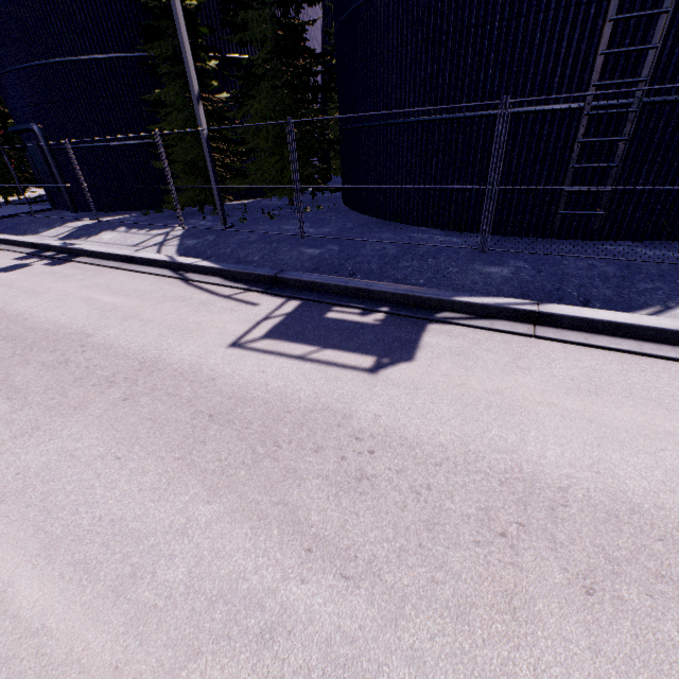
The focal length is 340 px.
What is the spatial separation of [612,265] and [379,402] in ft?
21.5

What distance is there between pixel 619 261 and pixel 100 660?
991cm

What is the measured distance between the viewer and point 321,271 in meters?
8.43

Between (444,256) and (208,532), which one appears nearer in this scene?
(208,532)

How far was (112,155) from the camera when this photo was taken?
52.5 feet

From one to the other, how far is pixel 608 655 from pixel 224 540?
2.66 m

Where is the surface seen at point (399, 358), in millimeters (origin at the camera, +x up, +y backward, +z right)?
(-265, -4852, 857)

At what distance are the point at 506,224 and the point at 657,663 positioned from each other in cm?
937

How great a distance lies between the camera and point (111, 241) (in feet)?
42.4

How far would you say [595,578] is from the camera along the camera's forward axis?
7.80ft

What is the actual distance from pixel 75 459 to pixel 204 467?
1.43m

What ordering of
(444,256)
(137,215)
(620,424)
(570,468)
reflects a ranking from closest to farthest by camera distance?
(570,468)
(620,424)
(444,256)
(137,215)

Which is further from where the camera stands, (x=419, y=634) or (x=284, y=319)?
(x=284, y=319)

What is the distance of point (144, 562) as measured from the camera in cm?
263

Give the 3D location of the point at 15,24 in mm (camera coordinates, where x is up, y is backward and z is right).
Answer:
(12950, -13977, -13343)

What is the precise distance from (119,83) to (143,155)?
108 inches

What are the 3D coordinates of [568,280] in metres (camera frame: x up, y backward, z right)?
(1.17, -6.75, 4.55)

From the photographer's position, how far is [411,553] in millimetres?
2590

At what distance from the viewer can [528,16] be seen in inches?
289

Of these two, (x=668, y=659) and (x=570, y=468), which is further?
(x=570, y=468)

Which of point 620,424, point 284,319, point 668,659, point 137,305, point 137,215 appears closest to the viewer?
point 668,659

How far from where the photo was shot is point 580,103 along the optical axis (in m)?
7.59

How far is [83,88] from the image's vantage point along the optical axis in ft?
48.3
